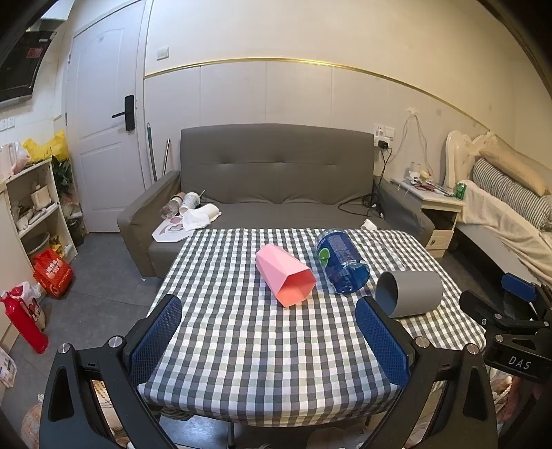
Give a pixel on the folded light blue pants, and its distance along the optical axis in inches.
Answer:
not in view
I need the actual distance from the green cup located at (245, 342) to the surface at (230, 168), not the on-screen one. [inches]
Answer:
not found
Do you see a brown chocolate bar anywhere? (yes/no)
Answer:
no
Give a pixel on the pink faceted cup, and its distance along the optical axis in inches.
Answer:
(286, 275), 10.9 inches
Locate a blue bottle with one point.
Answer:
(341, 261)
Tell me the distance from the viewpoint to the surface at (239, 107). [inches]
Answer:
42.4 inches
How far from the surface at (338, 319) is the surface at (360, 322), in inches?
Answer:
7.8 inches
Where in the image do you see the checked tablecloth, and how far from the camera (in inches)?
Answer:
(241, 345), 9.5 inches
